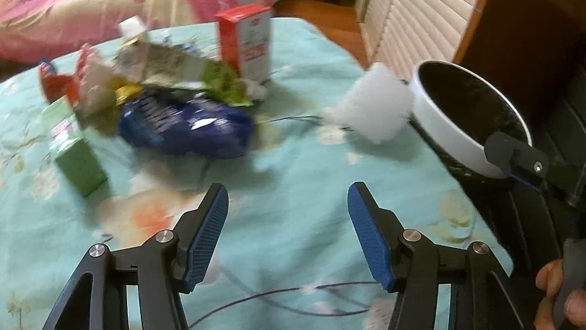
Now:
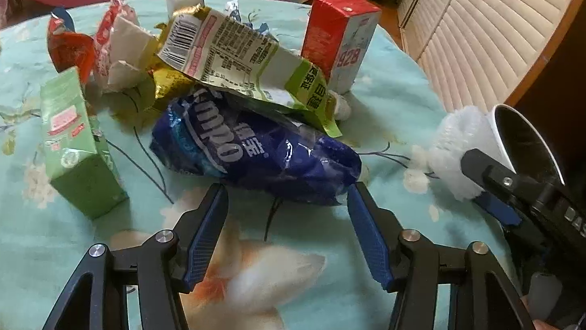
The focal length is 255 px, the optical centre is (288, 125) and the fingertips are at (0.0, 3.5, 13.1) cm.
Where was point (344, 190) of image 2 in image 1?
[242, 143]
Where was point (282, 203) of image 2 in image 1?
[213, 162]
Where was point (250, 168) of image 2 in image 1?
[176, 134]
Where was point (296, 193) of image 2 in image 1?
[211, 149]
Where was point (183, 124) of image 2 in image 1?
[133, 114]
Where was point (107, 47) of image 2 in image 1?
[84, 79]
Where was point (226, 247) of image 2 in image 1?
[171, 196]
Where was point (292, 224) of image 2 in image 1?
[219, 177]
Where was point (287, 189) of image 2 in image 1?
[203, 147]
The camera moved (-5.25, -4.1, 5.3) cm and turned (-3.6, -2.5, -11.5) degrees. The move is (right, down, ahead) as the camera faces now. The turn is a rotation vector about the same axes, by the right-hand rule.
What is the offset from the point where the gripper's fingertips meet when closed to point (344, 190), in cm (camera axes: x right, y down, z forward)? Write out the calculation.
Same point in image 1: (242, 143)
Lens distortion: small
Corrected for the turn = (242, 143) rotated by (3.6, 2.5, 11.5) degrees = (252, 119)
Parallax in x = 252 - 344 = -92 px
Pixels from centre = 252 - 288 = -36 px
Depth = (focal length * move right - pixels from centre * move ahead) / parallax = (255 * (-5.25) - (-36) * 5.3) / (-92) = (-1338.75 - (-190.8)) / (-92) = -1147.95 / (-92) = 12.5 cm
Right of the camera ≈ 2.9 cm
Down from the camera ≈ 3.3 cm
From the fingertips = (right, down, depth) - fingertips = (2.9, 3.3, 12.5) - (0.0, 3.5, 13.1) = (2.9, -0.2, -0.6) cm
Between the fingers? maybe
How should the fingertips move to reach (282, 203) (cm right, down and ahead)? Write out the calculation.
Same point in image 1: (213, 162)
Lens distortion: small
Corrected for the turn = (213, 162) rotated by (3.6, 2.5, 11.5) degrees = (221, 131)
Parallax in y = 131 - 203 = -72 px
Pixels from centre = 131 - 125 = 6 px
Depth = (focal length * move down - pixels from centre * move ahead) / parallax = (255 * (-4.1) - 6 * 5.3) / (-72) = (-1045.5 - 31.8) / (-72) = -1077.3 / (-72) = 15.0 cm
Right of the camera ≈ -0.3 cm
Down from the camera ≈ 4.8 cm
From the fingertips = (right, down, depth) - fingertips = (-0.3, 4.8, 15.0) - (0.0, 3.5, 13.1) = (-0.3, 1.3, 1.9) cm
Between the fingers? no
